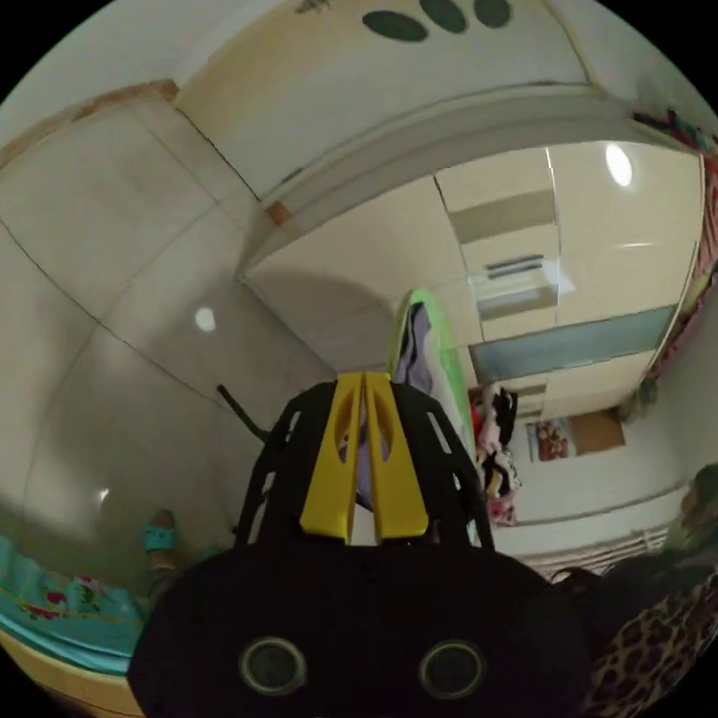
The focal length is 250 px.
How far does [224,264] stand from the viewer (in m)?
1.084

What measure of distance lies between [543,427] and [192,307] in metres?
3.230

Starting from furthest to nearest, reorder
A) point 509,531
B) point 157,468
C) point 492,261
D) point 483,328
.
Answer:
point 509,531 → point 483,328 → point 492,261 → point 157,468

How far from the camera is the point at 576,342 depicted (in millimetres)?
1191

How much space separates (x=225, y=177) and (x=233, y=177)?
6.3 cm

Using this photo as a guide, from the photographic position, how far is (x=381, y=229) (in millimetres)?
874

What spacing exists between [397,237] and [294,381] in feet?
3.015

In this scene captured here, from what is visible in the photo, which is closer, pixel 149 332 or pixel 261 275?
pixel 149 332

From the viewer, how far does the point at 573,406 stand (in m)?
1.846

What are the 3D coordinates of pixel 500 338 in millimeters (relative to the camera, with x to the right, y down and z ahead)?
(783, -125, 1280)

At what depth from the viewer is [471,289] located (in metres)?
1.045

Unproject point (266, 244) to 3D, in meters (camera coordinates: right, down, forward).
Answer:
(-0.488, -0.614, 1.223)

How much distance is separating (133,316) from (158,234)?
15.05 inches

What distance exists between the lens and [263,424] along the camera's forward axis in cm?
113.8

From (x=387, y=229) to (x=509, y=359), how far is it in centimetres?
110.1

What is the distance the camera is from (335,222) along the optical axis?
34.03 inches

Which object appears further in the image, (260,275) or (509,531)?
(509,531)

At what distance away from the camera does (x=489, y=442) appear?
1.492 metres

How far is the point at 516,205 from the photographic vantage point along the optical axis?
0.697m

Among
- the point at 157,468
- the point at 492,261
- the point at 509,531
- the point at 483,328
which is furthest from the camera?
the point at 509,531

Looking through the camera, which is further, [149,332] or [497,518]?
[497,518]

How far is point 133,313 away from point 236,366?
19.99 inches

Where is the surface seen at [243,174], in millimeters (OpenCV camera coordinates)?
(-677, -1109, 1186)
